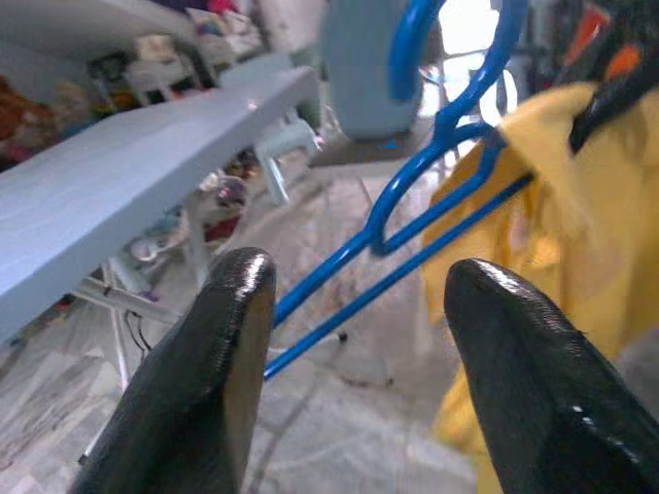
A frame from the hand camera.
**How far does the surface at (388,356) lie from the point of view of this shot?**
1082 mm.

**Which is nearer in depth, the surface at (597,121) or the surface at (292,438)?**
The surface at (597,121).

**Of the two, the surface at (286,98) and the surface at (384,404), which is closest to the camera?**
The surface at (286,98).

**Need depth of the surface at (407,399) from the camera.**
972 mm.

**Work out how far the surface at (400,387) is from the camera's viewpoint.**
1001 mm.

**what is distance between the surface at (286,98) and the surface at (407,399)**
707 mm.

